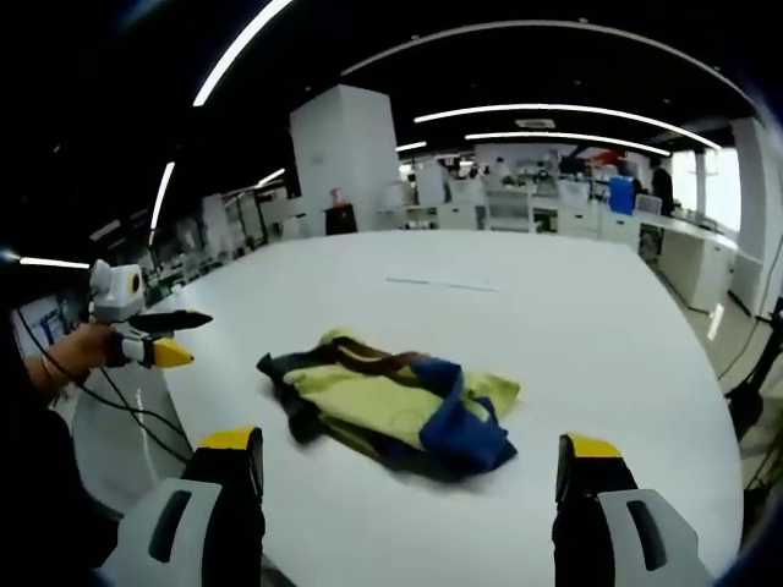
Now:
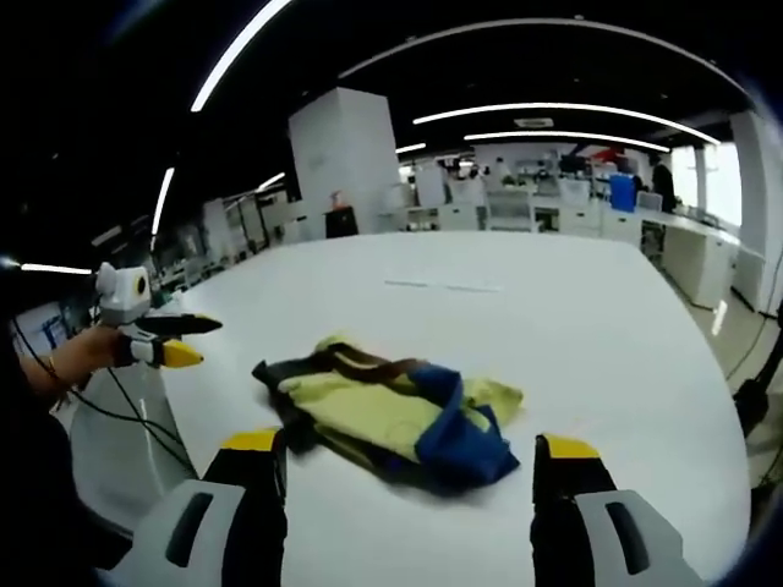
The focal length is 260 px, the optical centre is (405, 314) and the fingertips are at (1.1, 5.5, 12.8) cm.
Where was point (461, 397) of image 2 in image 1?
[461, 388]
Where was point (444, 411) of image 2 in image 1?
[445, 402]
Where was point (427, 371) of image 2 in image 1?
[428, 364]
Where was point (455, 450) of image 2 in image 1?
[456, 439]
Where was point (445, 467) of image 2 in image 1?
[448, 455]
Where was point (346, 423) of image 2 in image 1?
[351, 413]
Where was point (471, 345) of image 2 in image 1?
[471, 340]
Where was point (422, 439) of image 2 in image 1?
[426, 428]
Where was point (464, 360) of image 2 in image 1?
[464, 353]
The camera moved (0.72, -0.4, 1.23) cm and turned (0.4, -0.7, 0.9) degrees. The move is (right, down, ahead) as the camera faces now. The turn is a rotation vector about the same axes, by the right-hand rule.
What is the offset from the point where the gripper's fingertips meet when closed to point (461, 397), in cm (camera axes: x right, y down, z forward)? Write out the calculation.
Same point in image 1: (461, 388)
Lens distortion: small
With the camera's turn undone = (461, 388) rotated by (-0.4, 0.7, -0.9) degrees = (466, 389)
Disparity in y = 389 − 397 = -8 px, too small to triangulate
Depth ≈ 22.5 cm
Right of the camera ≈ 5.0 cm
Down from the camera ≈ 7.5 cm
From the fingertips = (right, down, depth) − fingertips = (5.0, 7.5, 22.5) − (1.1, 5.5, 12.8) = (3.9, 2.0, 9.7) cm
Would the fingertips close on that exact spot? no
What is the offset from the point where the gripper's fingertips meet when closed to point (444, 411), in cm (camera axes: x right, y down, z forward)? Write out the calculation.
Same point in image 1: (445, 402)
Lens distortion: small
With the camera's turn undone = (445, 402) rotated by (-0.4, 0.7, -0.9) degrees = (450, 404)
Disparity in y = 404 − 411 = -7 px, too small to triangulate
Depth ≈ 21.2 cm
Right of the camera ≈ 3.4 cm
Down from the camera ≈ 8.4 cm
From the fingertips = (right, down, depth) − fingertips = (3.4, 8.4, 21.2) − (1.1, 5.5, 12.8) = (2.3, 2.9, 8.4) cm
Would the fingertips close on that exact spot? no
